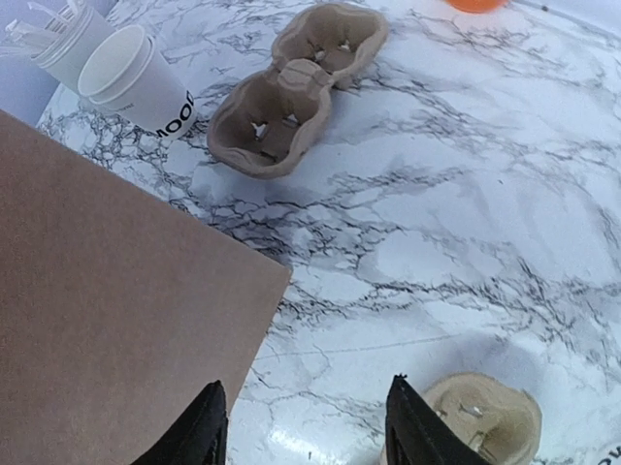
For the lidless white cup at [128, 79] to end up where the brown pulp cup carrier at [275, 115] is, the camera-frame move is 12.8 centimetres to the right, 2.0 centimetres down and 7.1 centimetres forward.
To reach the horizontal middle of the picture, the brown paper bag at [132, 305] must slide right.
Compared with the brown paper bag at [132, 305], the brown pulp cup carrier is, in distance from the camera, farther.
